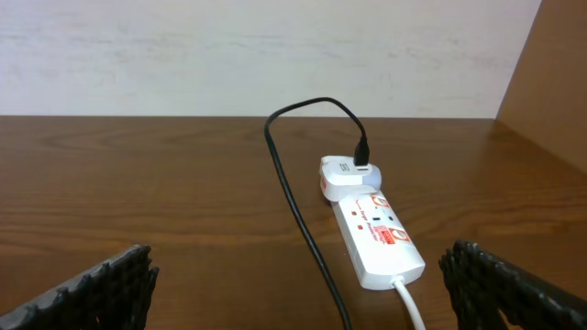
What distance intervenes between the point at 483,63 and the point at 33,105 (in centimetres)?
89.2

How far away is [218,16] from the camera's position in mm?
512

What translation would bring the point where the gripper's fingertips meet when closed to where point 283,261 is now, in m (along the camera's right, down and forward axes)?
(-0.007, 0.065, 0.208)

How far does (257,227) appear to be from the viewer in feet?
1.125

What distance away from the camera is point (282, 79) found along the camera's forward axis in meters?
0.583

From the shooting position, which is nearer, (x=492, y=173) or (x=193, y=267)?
(x=193, y=267)

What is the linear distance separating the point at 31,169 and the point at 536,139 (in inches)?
33.96

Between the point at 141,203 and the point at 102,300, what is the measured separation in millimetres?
324

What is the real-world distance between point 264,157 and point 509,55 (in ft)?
1.792

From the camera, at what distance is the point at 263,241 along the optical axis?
325 millimetres

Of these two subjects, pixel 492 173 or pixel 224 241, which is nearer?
pixel 224 241

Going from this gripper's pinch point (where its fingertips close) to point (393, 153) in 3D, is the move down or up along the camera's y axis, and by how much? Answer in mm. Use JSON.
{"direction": "up", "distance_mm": 52}

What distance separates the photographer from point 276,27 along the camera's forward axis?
53.2 centimetres

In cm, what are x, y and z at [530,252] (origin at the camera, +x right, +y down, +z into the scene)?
(26.8, 10.0, 33.0)

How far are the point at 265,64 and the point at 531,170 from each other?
49.0cm

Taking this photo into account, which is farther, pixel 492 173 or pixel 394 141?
pixel 394 141

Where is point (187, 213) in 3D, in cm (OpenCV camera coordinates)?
(-12.5, 6.0, 36.0)

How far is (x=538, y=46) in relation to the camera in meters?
0.561

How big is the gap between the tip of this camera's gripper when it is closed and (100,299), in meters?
0.053

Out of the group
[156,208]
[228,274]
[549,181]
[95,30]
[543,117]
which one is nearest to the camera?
[228,274]

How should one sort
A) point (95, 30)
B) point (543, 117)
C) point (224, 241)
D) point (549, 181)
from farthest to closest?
point (543, 117)
point (95, 30)
point (549, 181)
point (224, 241)

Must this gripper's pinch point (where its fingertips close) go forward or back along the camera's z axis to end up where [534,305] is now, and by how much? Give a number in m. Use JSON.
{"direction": "back", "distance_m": 0.033}

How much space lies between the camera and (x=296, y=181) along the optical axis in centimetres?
42.4

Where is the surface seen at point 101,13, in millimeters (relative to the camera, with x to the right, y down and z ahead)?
(-316, -251, 492)

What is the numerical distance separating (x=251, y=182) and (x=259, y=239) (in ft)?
0.356

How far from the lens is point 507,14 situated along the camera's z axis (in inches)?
22.03

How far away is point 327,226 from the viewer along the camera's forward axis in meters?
0.348
